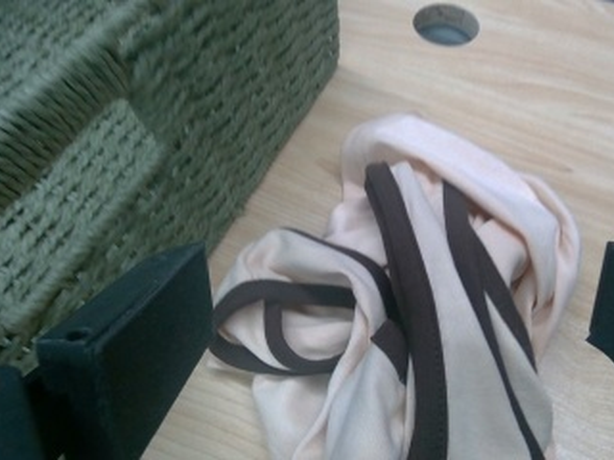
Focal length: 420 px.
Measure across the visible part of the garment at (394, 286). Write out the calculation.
Physical size ≈ 14.8 cm
Endpoints: (221, 286), (572, 286)
Size in pixels = 572 − 221 = 351 px
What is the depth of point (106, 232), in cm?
14.8
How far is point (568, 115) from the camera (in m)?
0.273
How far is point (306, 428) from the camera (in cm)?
16.6
